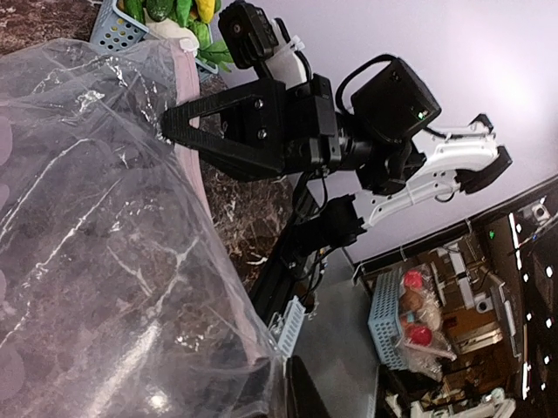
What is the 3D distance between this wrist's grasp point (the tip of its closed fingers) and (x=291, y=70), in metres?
0.20

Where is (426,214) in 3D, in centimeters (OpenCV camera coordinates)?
(40.8, 1.2, 71.6)

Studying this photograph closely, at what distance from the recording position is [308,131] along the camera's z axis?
0.19 meters

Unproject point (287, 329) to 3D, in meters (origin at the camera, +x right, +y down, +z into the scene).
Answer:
(0.025, 0.195, 0.461)

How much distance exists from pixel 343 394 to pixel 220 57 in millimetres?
659

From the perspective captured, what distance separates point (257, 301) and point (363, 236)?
0.47m

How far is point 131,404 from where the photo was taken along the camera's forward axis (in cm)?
21.6

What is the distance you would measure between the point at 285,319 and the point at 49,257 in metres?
0.37

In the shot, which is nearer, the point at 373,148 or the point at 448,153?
the point at 373,148

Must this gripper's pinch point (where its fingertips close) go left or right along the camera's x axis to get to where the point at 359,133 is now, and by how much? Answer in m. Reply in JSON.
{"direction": "right", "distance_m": 0.076}

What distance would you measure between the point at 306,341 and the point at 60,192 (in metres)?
0.44

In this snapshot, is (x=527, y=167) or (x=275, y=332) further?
(x=527, y=167)

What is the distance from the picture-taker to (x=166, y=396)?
0.25 metres

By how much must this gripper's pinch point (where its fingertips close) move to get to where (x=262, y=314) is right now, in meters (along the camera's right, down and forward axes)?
(-0.016, 0.104, 0.340)

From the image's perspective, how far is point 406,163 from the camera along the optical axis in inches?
11.42

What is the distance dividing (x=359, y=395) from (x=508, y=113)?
2.478 feet

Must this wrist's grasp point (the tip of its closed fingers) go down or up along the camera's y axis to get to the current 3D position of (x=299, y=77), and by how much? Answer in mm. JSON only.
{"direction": "up", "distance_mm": 155}

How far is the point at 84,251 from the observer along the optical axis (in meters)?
0.25

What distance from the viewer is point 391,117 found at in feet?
0.74

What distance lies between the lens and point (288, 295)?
20.11 inches

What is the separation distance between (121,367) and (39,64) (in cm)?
33.7

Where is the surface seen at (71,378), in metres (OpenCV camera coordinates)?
(-0.169, 0.142, 0.185)

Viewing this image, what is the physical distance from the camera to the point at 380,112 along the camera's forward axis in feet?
0.74

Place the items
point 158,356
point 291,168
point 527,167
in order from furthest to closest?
point 527,167 → point 158,356 → point 291,168

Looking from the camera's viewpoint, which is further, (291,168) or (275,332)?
(275,332)

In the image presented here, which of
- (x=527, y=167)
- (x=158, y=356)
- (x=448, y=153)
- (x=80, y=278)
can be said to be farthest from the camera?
(x=527, y=167)

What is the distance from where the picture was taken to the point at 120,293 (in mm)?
265
